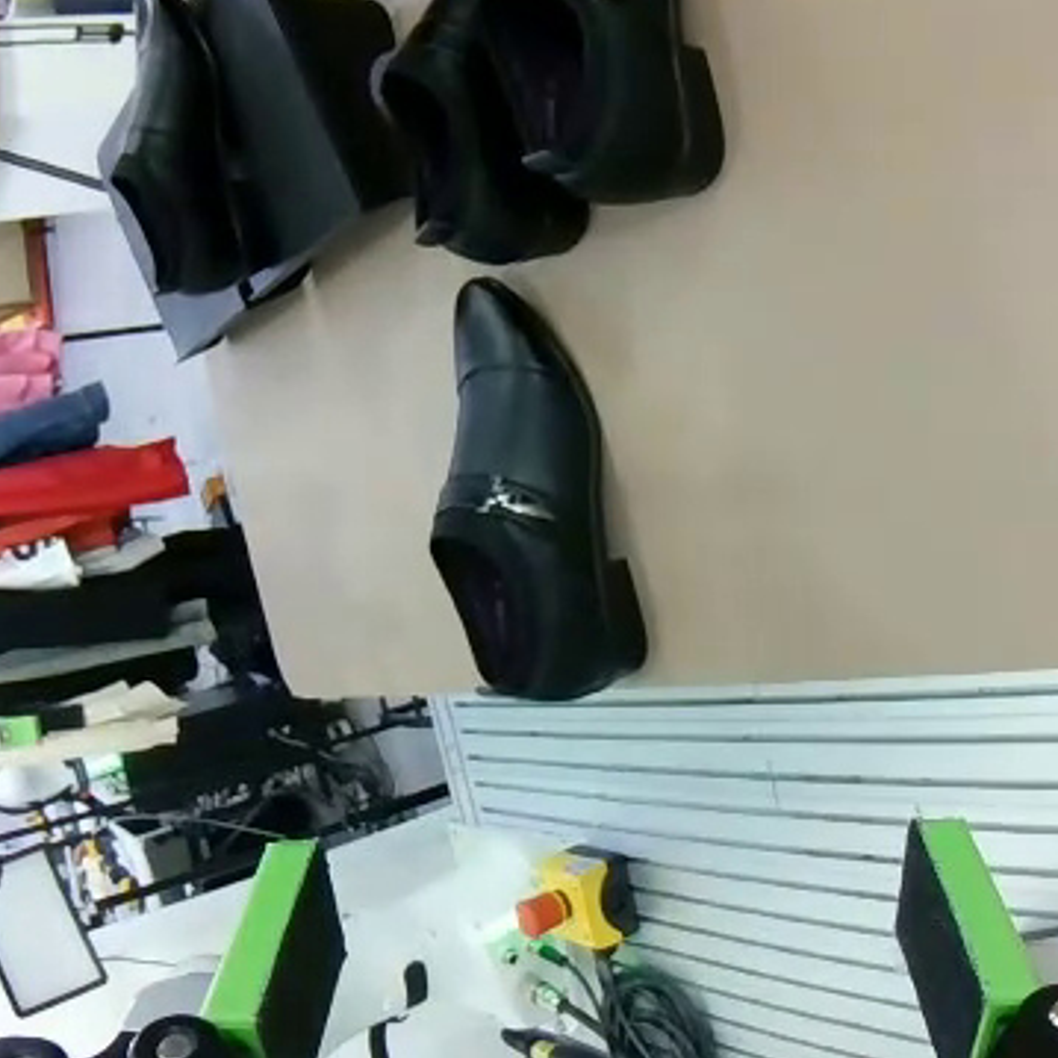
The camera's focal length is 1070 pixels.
**To move the black leather shoe at pixel (166,166) away from the middle of the image, do I slide it right or left?
A) left
B) right**
A

**Turn the picture a full 360 degrees. Is the black leather shoe at pixel (166,166) now to the left or right of the black dress shoe at pixel (520,534)?
A) right
B) left**
B

